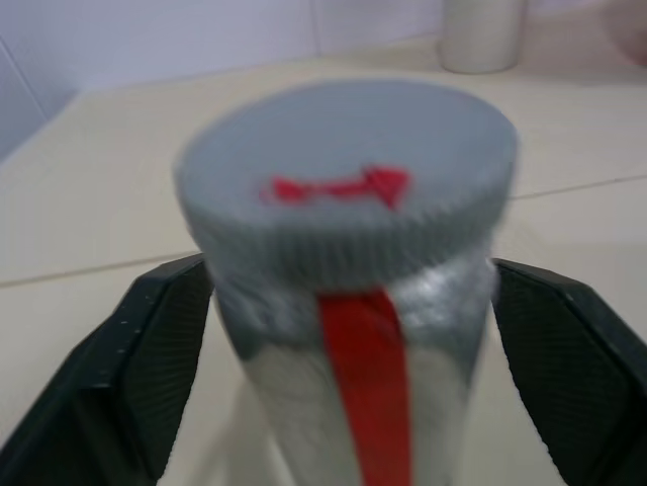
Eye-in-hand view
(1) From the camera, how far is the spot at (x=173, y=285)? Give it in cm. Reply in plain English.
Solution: Looking through the camera, the spot at (x=173, y=285) is about 7.2 cm away.
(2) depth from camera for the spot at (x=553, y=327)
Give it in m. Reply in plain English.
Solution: In this image, the depth of the spot at (x=553, y=327) is roughly 0.071 m.
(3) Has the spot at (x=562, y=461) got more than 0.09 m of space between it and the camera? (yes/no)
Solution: no
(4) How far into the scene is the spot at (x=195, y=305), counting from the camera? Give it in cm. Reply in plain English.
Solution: The z-distance from the camera to the spot at (x=195, y=305) is 7.7 cm.
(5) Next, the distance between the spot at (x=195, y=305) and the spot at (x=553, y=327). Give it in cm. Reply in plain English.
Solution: Between the spot at (x=195, y=305) and the spot at (x=553, y=327), the distance is 6.7 cm.
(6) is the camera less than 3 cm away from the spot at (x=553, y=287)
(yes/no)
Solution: no
